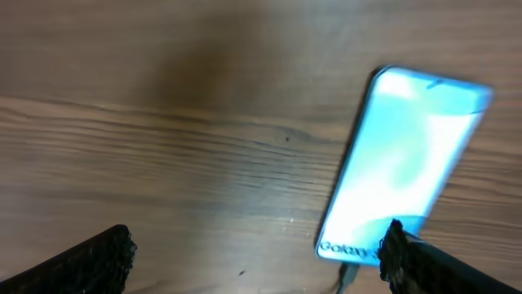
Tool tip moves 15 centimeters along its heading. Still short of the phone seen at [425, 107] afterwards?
No.
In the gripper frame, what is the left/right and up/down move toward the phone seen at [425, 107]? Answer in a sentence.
To line the gripper up with the phone seen at [425, 107] in its own frame, it should move 11 centimeters right and 2 centimeters up.
